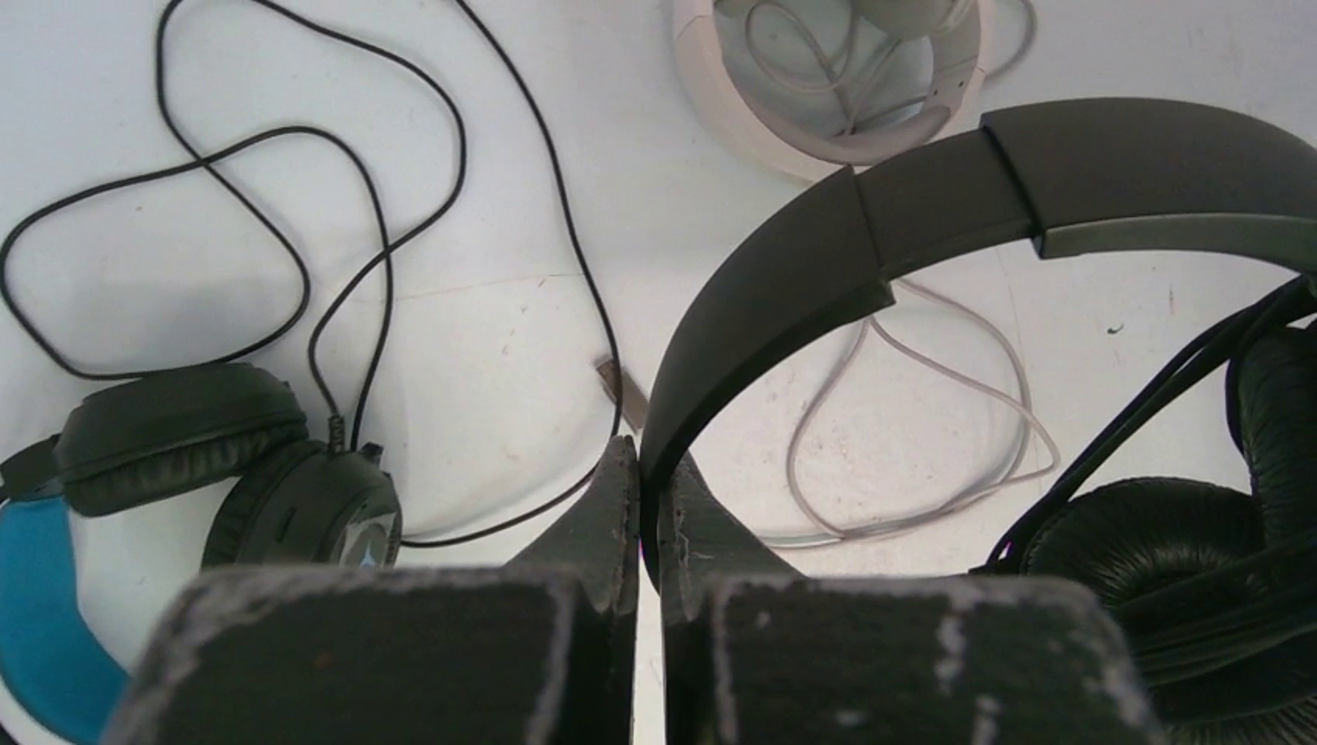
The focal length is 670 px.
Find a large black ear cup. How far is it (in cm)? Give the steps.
Pixel: (166, 433)
Edge pixels: (162, 375), (194, 488)
Size in the image = sqrt((194 - 162)**2 + (488 - 375)**2) = 117 px
Real size ~ 5.3 cm
Distance = focal length * real size / size in the image = 670 * 5.3 / 117 = 30.4 cm
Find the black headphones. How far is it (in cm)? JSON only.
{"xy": [1112, 174], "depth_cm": 7.5}
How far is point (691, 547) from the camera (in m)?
0.086
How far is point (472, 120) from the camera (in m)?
0.396
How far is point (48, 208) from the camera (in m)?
0.367
